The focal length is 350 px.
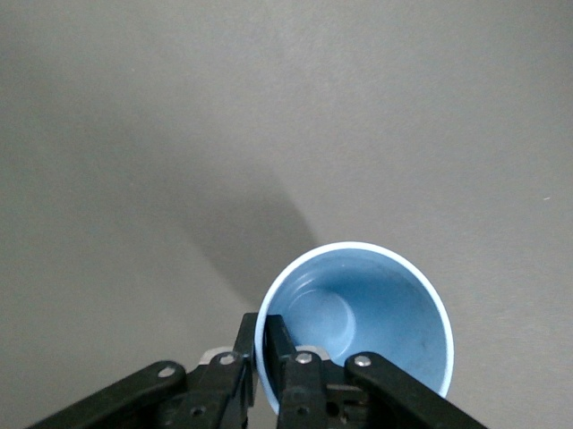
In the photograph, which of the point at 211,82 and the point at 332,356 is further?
the point at 211,82

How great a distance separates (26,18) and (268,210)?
26.1 centimetres

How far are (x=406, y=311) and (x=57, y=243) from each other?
0.28m

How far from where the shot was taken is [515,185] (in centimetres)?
24.5

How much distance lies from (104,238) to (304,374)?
23.7 cm

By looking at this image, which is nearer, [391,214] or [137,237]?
[391,214]

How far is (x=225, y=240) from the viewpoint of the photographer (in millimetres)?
270

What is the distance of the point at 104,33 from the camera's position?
0.925 feet

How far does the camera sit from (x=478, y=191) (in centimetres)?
24.8

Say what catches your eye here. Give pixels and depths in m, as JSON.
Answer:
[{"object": "cup", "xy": [358, 317], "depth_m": 0.219}]

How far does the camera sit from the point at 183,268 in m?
0.27

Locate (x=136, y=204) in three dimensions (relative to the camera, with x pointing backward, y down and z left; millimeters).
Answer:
(-279, -11, 123)

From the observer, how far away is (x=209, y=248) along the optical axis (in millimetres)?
272

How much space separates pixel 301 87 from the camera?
26.4cm

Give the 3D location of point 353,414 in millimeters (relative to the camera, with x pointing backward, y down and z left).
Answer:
(-104, 59, -19)

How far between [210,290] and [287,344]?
0.503 ft

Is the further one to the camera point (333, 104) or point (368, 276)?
point (333, 104)

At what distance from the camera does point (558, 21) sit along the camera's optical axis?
9.59 inches
